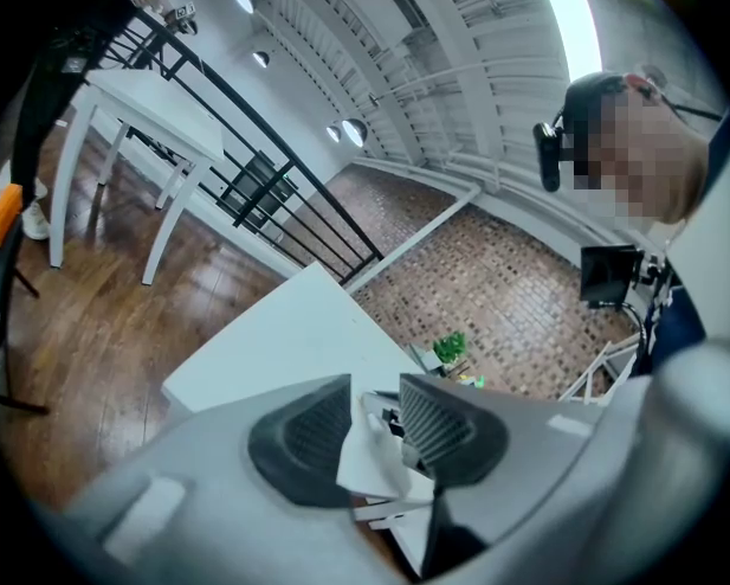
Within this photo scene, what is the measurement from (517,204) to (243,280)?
2944 mm

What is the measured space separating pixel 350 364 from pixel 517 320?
150.4 cm

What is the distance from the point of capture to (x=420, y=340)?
1577mm

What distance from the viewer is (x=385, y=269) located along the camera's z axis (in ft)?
7.198

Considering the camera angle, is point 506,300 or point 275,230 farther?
point 275,230

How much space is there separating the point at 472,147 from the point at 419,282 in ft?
6.473

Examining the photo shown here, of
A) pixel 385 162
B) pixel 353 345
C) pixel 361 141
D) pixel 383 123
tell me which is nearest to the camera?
pixel 353 345

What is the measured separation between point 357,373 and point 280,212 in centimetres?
639.2

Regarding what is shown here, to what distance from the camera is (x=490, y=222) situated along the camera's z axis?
5.409 feet

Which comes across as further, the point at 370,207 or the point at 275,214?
the point at 275,214

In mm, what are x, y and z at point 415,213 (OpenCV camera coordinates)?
(730, -1131, 2354)

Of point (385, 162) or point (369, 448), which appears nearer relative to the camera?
point (369, 448)

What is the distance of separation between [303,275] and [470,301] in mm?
1511

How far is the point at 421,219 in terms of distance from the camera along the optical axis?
224.0 centimetres

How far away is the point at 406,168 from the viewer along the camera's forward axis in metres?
2.879

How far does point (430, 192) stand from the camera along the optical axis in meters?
2.400

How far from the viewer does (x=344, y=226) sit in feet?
10.529

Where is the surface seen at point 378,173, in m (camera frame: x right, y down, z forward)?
(0.291, -2.755, 3.610)

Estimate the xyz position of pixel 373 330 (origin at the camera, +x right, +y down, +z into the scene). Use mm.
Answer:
(30, 138, 629)

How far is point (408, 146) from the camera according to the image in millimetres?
2541

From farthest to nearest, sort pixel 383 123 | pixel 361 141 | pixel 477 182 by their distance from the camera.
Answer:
pixel 383 123
pixel 361 141
pixel 477 182

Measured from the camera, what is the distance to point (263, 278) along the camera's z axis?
1527 mm

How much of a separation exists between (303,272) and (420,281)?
1.578 metres
